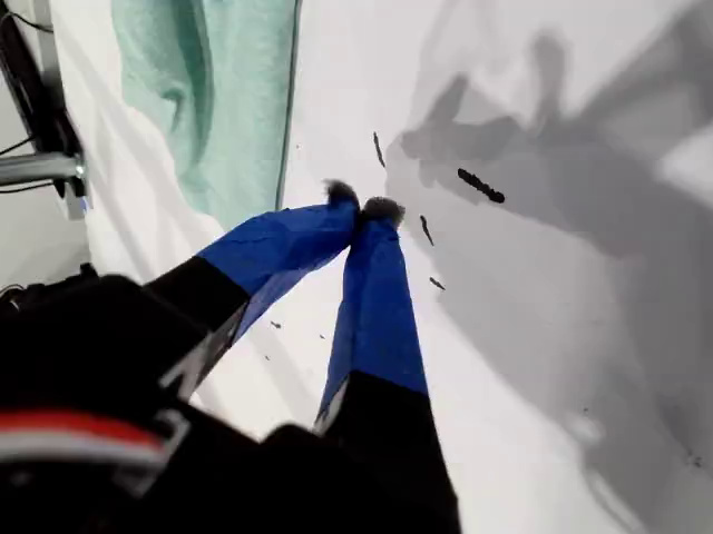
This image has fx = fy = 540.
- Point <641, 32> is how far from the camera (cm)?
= 10.8
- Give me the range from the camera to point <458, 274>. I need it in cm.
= 17.5
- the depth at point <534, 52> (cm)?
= 12.8
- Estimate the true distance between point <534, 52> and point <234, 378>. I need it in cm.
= 35.4
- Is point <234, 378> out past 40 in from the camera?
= No.
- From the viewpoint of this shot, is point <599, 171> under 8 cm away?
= No.
